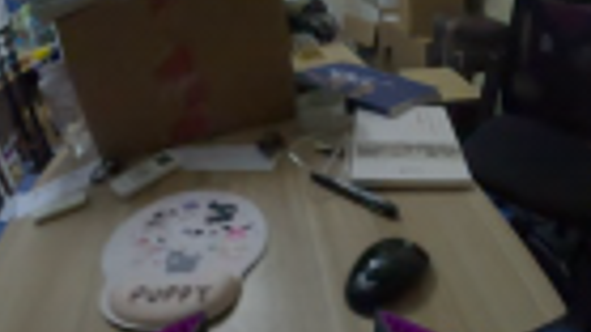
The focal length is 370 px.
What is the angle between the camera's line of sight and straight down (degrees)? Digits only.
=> 58
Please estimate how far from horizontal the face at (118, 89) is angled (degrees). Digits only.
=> 88
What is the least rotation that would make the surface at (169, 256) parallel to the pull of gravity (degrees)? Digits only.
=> 89
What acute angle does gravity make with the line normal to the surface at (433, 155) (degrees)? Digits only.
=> 1
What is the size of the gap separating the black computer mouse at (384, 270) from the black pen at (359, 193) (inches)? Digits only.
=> 3.3
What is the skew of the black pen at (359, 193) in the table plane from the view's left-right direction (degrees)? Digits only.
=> 47
